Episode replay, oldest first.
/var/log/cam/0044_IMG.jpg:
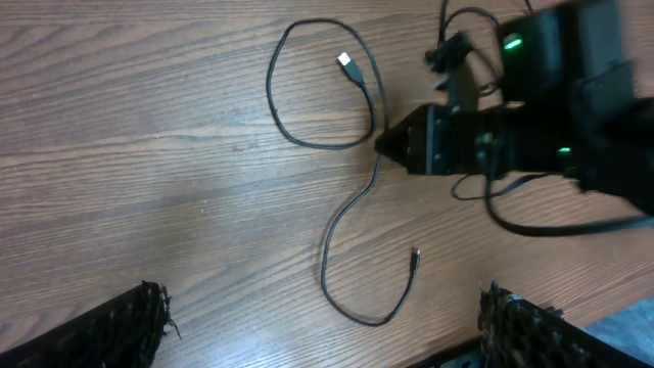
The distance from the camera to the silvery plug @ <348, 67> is 433 millimetres.
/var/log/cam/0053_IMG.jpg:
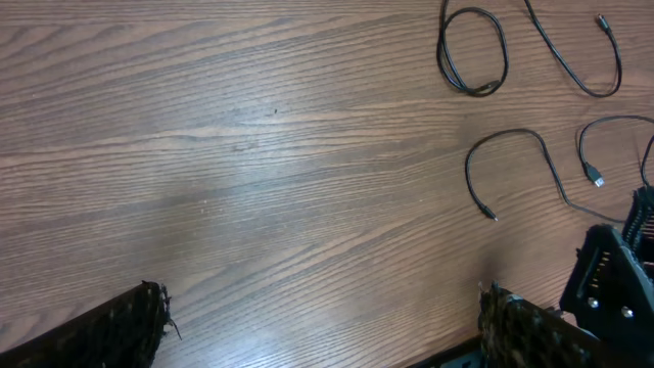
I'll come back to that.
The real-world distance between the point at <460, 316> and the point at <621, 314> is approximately 269 millimetres.
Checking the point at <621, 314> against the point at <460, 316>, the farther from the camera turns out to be the point at <460, 316>.
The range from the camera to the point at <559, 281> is 558 millimetres.
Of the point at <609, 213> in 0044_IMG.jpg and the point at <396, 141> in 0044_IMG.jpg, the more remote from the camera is the point at <609, 213> in 0044_IMG.jpg.
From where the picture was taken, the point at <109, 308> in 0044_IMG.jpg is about 74 millimetres away.
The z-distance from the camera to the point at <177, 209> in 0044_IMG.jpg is 372 millimetres.
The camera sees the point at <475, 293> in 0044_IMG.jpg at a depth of 503 millimetres.
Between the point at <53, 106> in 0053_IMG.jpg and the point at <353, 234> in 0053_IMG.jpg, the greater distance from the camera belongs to the point at <353, 234> in 0053_IMG.jpg.
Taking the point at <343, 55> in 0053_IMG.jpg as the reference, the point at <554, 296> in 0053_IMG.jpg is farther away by 123 millimetres.
